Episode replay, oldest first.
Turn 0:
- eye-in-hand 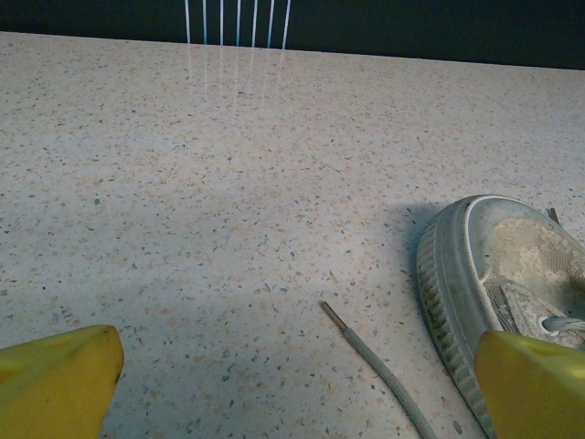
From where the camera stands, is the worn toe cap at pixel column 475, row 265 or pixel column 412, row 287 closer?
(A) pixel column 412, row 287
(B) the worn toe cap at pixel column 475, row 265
B
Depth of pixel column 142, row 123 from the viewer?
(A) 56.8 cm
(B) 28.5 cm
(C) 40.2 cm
B
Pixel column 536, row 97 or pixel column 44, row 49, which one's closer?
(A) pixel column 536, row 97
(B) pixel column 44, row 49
B
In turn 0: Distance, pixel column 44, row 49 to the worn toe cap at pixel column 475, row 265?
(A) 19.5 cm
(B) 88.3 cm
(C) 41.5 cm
C
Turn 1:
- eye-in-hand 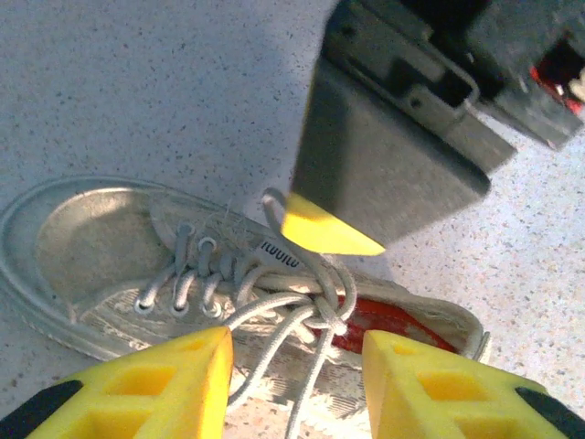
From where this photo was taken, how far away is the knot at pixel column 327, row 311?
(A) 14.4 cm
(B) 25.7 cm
A
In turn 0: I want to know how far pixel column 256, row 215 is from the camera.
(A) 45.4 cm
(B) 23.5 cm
B
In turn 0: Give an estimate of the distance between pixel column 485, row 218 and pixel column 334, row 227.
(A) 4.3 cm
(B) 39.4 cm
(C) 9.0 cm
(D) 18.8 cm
C
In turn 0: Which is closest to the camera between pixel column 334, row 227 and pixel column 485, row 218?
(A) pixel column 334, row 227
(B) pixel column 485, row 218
B
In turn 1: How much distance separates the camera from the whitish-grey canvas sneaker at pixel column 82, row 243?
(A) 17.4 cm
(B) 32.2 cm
A
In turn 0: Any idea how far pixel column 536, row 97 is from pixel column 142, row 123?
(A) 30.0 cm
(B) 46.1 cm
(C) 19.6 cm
B
